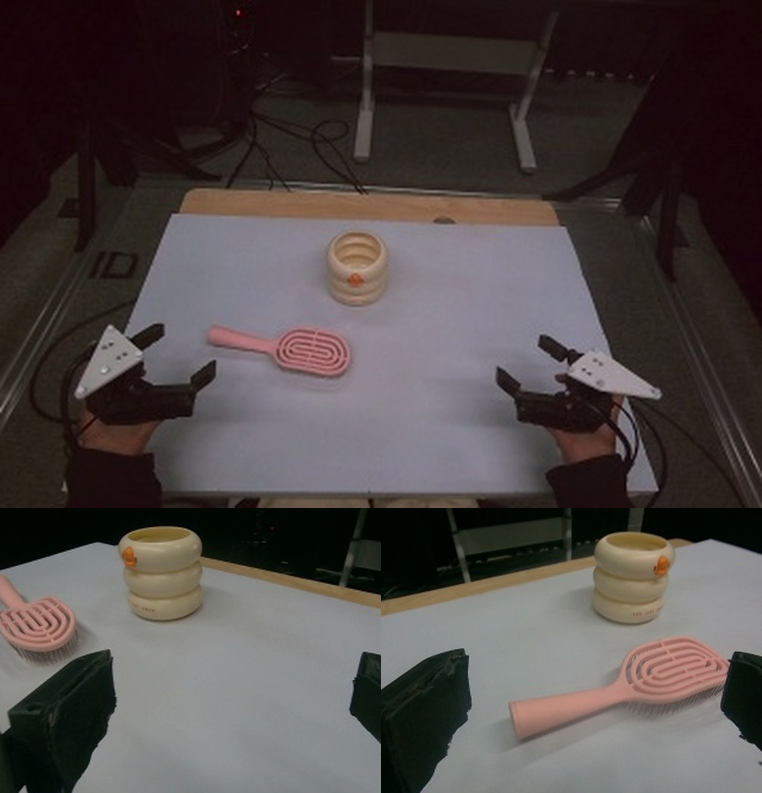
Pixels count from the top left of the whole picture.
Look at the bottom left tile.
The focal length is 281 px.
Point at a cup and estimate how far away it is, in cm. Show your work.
Pixel: (163, 572)
Edges: (124, 573), (201, 573)
Span in pixels = 201 - 124 = 77 px
Real span ≈ 9.4 cm
Depth = focal length · real span / span in pixels = 281 · 9.4 / 77 = 34.3 cm
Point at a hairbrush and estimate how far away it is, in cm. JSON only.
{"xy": [31, 617], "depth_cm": 31.6}
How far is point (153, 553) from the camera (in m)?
0.307
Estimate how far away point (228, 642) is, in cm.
32.4
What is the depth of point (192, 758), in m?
0.204
